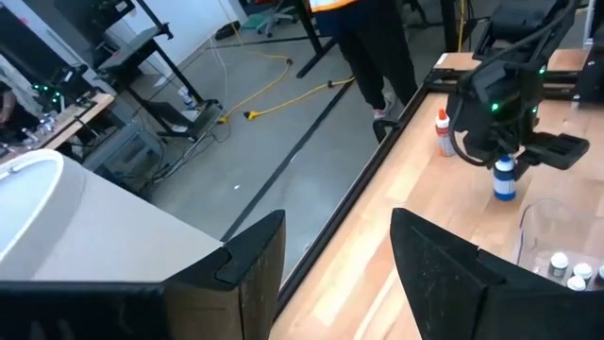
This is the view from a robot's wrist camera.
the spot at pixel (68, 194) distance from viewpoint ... 0.18 m
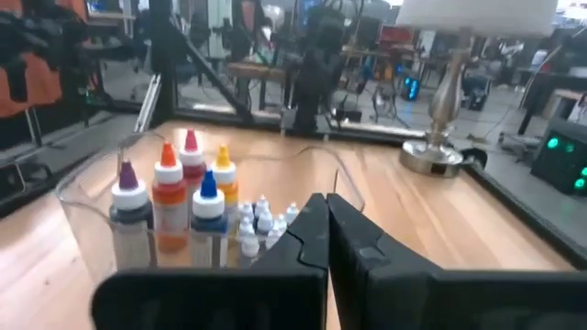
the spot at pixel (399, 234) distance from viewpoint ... 0.40 m
